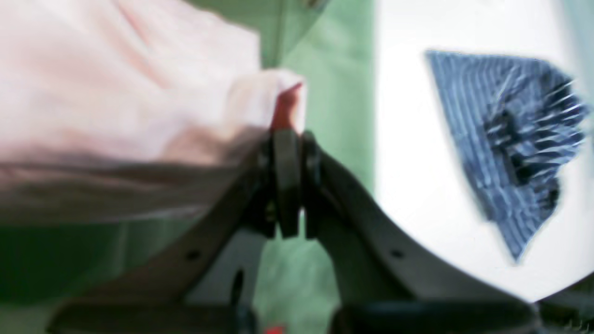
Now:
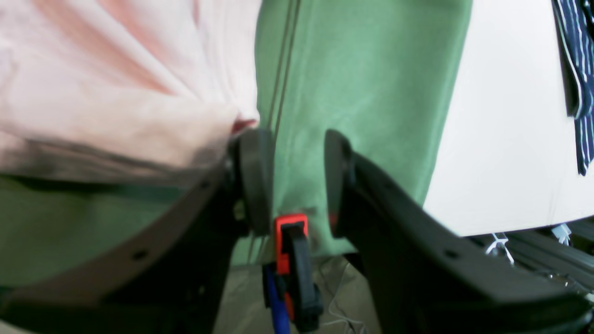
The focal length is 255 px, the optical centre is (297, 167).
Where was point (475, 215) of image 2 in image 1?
hidden
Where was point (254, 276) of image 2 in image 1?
out of view
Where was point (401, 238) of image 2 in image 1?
on the gripper
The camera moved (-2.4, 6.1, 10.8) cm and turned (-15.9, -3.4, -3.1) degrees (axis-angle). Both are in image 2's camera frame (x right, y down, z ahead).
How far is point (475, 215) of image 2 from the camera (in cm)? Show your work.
Same point in image 1: hidden, so can't triangulate
Depth ≈ 32.0 cm
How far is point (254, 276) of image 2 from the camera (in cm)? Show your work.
Same point in image 1: out of view, so can't triangulate
Depth ≈ 108.7 cm
